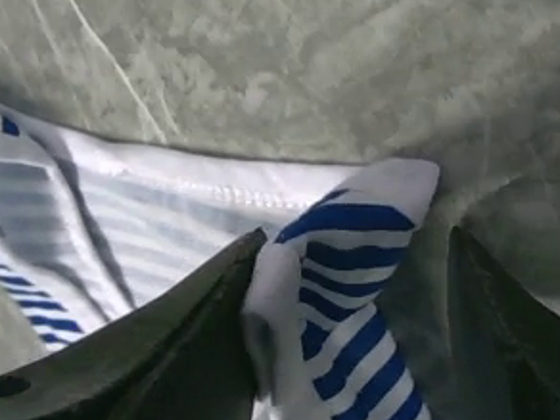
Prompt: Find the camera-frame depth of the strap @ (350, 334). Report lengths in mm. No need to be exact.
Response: 154

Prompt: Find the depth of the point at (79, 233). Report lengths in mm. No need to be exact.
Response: 248

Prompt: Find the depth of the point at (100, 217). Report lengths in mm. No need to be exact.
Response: 240

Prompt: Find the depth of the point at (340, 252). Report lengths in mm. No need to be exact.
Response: 139

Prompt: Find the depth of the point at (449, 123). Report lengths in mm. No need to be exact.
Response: 134

